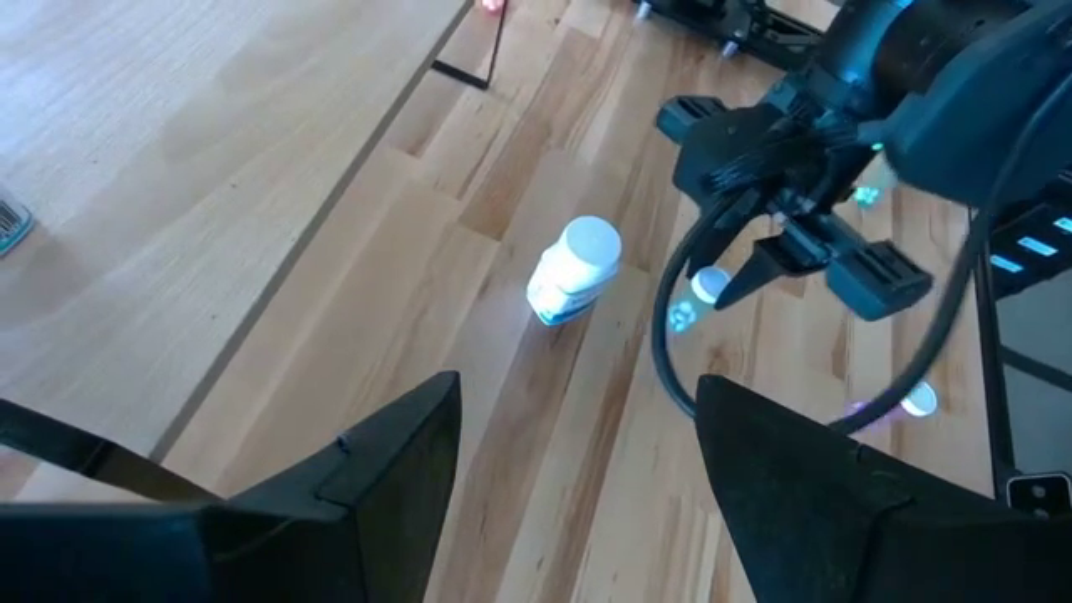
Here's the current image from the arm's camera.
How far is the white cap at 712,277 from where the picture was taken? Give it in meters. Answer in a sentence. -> From the viewpoint of this photo, the white cap at 712,277 is 0.358 meters away.
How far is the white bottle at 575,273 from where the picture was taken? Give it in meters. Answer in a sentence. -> From the viewpoint of this photo, the white bottle at 575,273 is 0.348 meters away.
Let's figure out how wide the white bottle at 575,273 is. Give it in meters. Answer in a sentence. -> The real-world width of the white bottle at 575,273 is close to 0.045 meters.
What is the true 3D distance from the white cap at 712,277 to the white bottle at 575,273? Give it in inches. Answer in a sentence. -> The estimated distance from the white bottle at 575,273 to the white cap at 712,277 is 3.6 inches.
